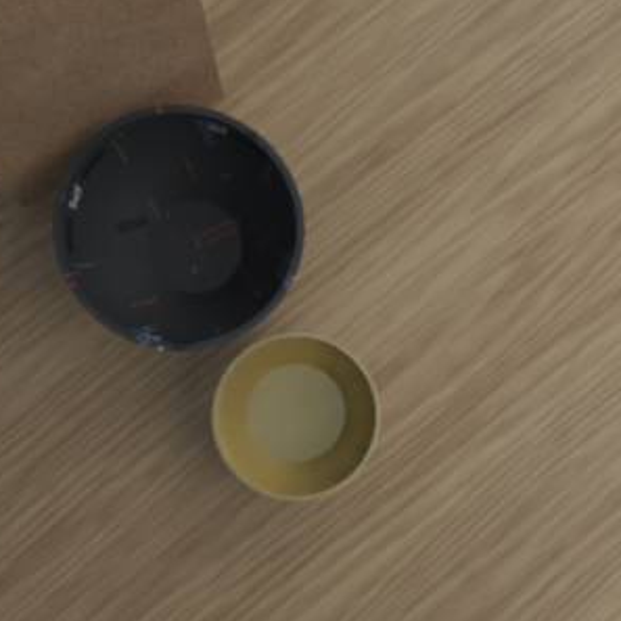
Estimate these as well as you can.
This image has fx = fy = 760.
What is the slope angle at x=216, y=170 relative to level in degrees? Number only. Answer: 52
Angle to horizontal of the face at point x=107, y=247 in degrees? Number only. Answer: 54
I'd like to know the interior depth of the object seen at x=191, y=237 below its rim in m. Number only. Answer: 0.060
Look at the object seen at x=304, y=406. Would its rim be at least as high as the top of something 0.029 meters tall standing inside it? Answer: Yes
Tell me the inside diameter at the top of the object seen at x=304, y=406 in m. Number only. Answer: 0.090
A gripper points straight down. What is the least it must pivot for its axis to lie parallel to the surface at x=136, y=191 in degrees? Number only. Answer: 39
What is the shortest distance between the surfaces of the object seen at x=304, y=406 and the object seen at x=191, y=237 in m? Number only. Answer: 0.009
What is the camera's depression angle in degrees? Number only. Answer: 85
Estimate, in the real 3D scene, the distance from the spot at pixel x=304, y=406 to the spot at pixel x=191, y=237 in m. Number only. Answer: 0.123
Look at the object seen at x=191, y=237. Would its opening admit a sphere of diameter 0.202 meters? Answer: No
